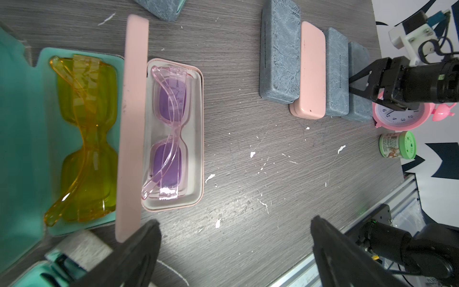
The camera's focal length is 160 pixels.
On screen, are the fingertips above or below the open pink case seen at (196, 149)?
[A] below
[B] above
A
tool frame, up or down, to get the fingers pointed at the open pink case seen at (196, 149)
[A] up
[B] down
B
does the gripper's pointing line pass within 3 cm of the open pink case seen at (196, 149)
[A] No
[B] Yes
A
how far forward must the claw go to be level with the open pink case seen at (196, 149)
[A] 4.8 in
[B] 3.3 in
A
